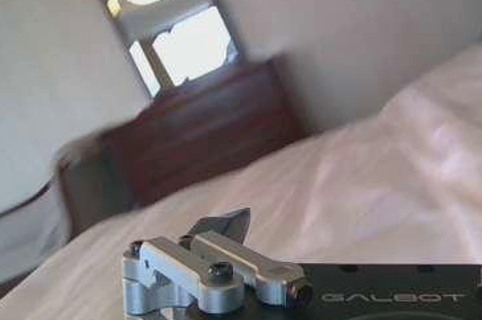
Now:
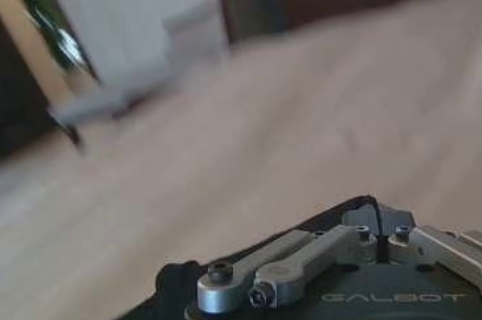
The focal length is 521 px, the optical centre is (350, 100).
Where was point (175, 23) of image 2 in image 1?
[1, 210]
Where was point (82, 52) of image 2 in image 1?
out of view
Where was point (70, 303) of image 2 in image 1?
out of view
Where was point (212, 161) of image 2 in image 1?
out of view
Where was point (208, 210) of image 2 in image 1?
out of view
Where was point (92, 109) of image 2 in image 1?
out of view
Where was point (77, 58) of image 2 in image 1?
out of view
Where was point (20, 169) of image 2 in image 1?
out of view
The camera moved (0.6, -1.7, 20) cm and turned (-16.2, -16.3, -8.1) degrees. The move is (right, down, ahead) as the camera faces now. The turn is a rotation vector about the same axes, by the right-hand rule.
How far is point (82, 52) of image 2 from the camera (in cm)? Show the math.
Match in image 1: out of view, so can't triangulate
Depth ~ 423.7 cm
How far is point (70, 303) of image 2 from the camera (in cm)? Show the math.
Match in image 1: out of view, so can't triangulate
Depth ~ 51.8 cm
